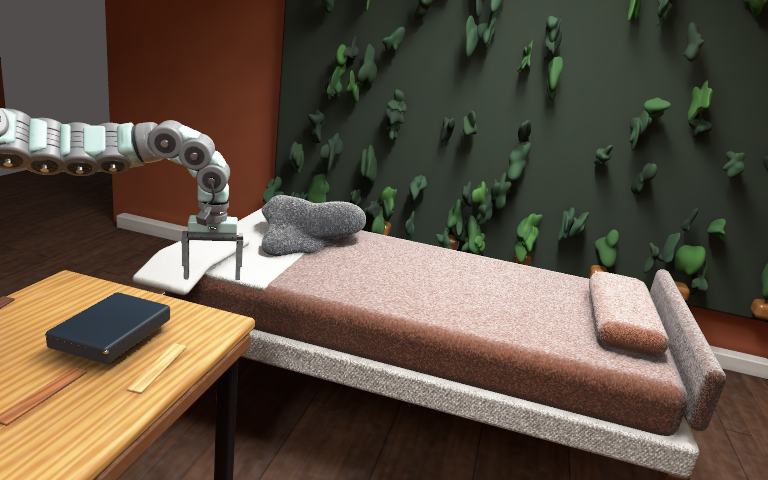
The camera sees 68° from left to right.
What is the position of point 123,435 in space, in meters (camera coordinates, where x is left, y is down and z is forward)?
(0.552, 0.414, 1.208)

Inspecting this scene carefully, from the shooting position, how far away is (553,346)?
75.29 inches

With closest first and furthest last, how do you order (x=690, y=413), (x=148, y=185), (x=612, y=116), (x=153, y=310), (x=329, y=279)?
(x=153, y=310), (x=690, y=413), (x=329, y=279), (x=612, y=116), (x=148, y=185)

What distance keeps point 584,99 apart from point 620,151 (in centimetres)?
35.7

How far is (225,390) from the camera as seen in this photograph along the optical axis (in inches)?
69.09

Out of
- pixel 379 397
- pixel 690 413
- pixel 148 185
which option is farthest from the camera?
pixel 148 185

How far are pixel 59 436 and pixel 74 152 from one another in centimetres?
59.2

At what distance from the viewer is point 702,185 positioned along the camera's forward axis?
3.147 meters

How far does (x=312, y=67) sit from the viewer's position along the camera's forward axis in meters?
3.521

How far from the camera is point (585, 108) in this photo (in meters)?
3.183

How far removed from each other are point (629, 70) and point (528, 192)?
84.8 cm

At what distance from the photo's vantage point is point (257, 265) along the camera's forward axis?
2.209 m

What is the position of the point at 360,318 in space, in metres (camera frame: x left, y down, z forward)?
(0.081, 0.272, 1.973)

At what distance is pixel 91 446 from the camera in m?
1.166

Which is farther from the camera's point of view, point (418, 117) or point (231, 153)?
point (231, 153)

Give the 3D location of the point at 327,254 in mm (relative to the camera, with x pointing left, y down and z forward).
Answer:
(239, 61, 2415)

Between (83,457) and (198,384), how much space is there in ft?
1.182

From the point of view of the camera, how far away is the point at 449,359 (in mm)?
1914

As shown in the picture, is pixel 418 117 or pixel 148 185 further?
pixel 148 185

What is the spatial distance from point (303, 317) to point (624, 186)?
214.9cm

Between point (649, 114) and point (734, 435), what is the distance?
1669mm

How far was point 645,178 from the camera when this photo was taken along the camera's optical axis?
10.119 feet

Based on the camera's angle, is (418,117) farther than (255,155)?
No
